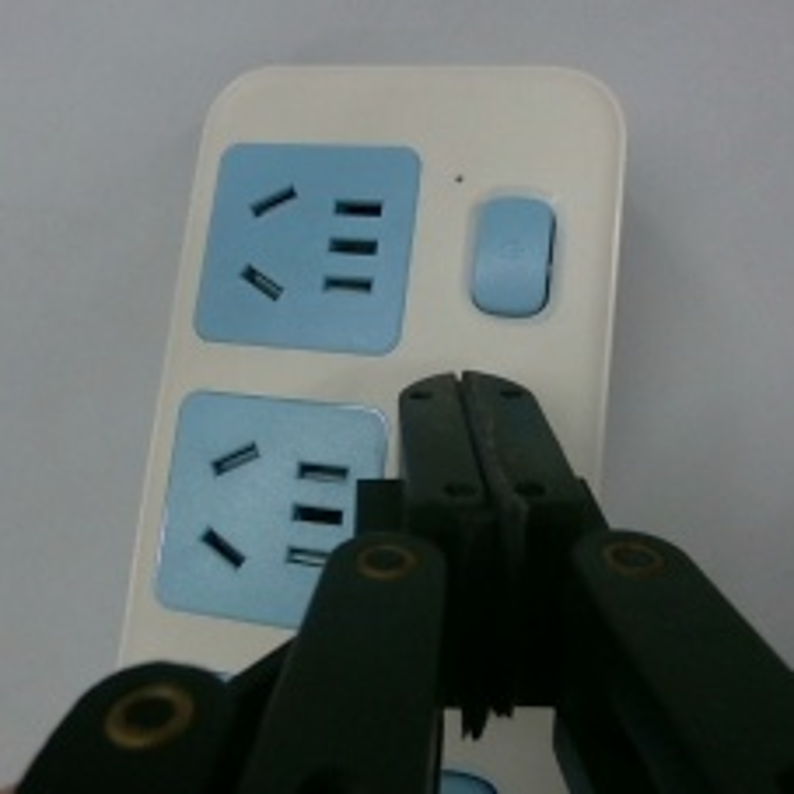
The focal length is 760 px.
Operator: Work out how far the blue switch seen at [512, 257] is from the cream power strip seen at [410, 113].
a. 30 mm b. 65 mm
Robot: a.
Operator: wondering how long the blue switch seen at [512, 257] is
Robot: 18 mm
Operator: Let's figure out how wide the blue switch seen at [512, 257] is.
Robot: 11 mm
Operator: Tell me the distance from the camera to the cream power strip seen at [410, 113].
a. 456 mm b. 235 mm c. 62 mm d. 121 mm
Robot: d.
